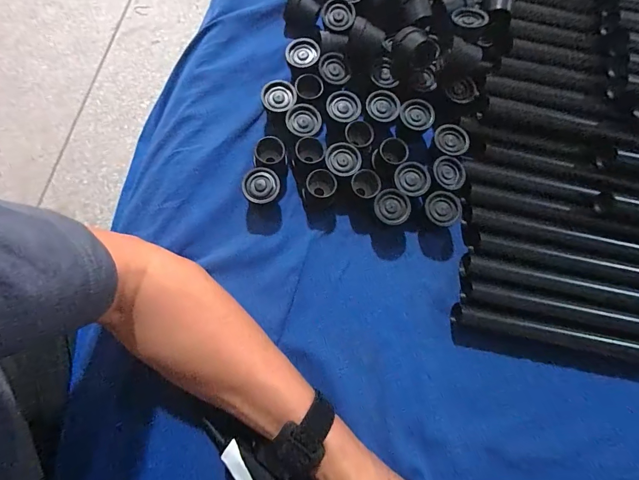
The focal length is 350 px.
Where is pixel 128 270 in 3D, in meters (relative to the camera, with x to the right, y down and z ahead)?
(-0.138, 0.022, 0.251)

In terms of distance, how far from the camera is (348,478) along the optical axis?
0.258 meters

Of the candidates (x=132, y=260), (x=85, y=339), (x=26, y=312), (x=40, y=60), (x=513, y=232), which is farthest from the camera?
(x=40, y=60)

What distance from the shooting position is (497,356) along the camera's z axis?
1.162ft

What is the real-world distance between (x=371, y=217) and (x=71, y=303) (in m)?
0.269

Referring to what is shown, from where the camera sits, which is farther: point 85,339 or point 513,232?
point 513,232

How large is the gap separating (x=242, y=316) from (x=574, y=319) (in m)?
0.318

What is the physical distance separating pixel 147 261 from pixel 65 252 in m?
0.065

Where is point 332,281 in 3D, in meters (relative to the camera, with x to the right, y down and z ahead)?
(0.012, 0.041, 0.353)

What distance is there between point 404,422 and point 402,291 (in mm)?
121

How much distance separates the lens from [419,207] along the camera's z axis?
0.372 meters

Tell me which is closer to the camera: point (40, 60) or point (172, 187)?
point (172, 187)

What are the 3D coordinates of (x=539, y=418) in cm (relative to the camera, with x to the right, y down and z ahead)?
(20.9, 17.0, 34.6)

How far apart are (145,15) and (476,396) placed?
1.525 m

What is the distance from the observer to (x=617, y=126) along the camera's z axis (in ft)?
1.231

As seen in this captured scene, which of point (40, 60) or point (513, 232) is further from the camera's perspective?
point (40, 60)

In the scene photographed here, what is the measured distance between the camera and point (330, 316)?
0.345m

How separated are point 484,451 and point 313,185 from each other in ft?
0.987

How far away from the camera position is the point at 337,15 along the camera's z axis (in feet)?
1.271

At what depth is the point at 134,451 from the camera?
311 mm

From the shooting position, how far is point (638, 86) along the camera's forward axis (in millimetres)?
364

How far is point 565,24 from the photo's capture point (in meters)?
0.405

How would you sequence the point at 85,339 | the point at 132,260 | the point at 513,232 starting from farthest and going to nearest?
the point at 513,232
the point at 85,339
the point at 132,260
